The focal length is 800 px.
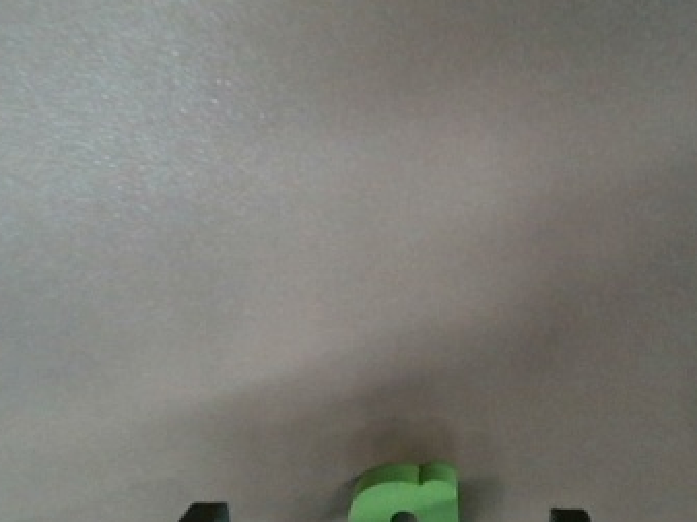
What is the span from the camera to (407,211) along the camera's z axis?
164 millimetres

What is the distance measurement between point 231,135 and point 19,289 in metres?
0.06

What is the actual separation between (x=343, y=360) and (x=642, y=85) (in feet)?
0.28

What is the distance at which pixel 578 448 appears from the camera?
0.17 metres

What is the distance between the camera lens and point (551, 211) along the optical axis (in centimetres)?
16.1

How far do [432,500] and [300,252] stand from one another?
6.0 cm

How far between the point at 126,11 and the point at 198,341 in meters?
0.07

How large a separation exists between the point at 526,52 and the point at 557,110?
0.042 ft

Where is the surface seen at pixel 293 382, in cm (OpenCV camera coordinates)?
(-1.1, 2.6, 17.5)

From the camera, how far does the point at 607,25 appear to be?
0.15 m

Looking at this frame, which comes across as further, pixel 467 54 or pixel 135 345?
pixel 135 345

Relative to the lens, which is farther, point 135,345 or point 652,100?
point 135,345

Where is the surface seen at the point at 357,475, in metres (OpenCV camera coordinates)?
(0.002, 0.048, 0.179)

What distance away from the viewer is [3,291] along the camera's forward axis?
0.18m

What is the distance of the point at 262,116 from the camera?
162mm

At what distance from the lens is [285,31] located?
0.16 m

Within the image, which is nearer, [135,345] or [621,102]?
[621,102]

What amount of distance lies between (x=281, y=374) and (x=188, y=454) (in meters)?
0.03

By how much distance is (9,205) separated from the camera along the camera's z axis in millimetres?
172

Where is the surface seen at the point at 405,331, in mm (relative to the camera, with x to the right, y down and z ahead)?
(12, 15, 170)

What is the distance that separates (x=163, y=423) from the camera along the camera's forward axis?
0.18m
